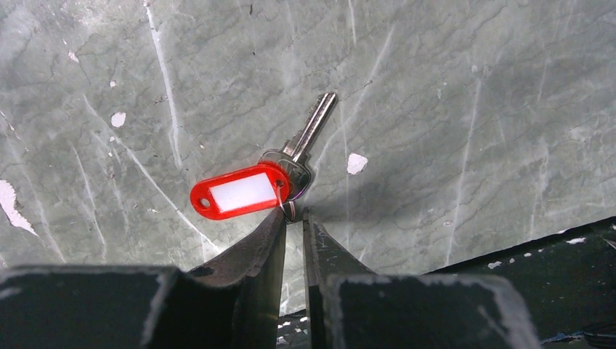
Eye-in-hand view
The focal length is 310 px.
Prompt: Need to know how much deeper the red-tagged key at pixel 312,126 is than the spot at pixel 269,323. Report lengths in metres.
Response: 0.043

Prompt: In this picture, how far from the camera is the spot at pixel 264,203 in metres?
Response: 0.144

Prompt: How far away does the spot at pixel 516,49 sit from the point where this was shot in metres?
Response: 0.117

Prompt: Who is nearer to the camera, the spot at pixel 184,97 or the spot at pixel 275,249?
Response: spot at pixel 275,249

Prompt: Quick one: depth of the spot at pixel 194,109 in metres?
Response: 0.133

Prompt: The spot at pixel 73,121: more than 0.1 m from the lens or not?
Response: yes

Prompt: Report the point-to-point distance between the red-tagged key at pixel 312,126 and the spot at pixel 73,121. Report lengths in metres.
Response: 0.107

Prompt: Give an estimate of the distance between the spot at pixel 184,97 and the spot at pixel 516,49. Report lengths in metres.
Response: 0.132

